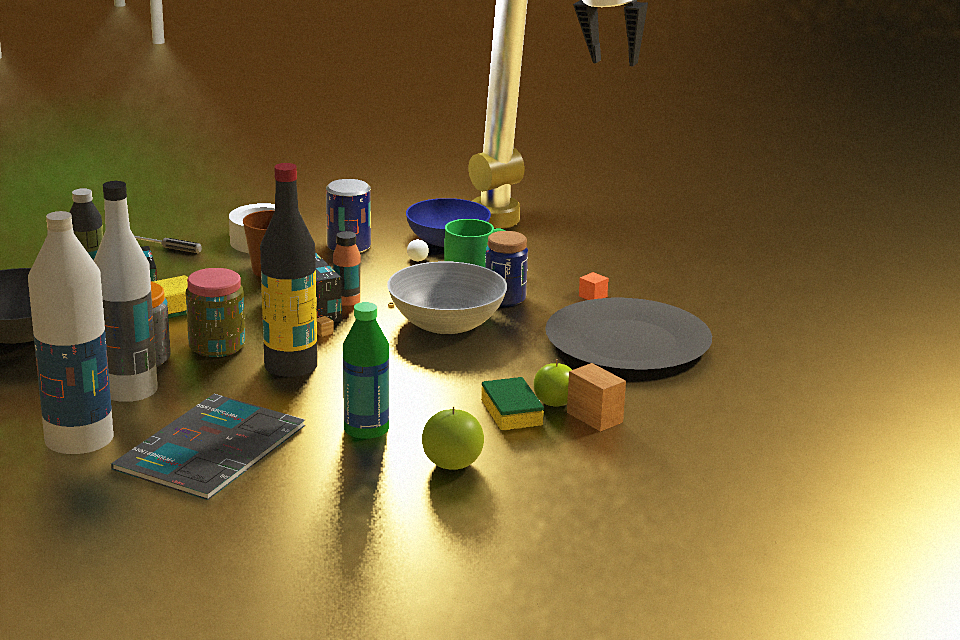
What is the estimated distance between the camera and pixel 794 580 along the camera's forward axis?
1846mm

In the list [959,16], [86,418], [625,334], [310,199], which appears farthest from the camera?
[959,16]

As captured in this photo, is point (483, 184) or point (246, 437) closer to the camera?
point (246, 437)

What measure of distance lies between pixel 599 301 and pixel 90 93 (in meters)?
1.475

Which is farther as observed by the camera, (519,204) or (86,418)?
(519,204)

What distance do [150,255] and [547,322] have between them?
663mm

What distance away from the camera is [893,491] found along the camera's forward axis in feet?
6.666

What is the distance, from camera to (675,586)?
1.829 metres

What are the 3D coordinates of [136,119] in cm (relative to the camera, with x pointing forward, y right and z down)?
(330.4, -70.6, -41.2)

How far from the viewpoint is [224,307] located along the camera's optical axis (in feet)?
7.519

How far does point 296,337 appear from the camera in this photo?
88.68 inches

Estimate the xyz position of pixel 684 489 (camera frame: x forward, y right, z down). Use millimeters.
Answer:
(2023, 257, 213)

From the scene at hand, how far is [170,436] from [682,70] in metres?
1.994

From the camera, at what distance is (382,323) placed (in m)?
2.444

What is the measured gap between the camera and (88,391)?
2.036 metres

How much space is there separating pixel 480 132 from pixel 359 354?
1297 millimetres

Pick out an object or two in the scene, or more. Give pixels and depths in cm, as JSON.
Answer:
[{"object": "jar", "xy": [509, 263], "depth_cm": 247.5}, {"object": "screwdriver", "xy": [176, 244], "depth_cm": 267.3}]

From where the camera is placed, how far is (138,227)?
2.770 meters
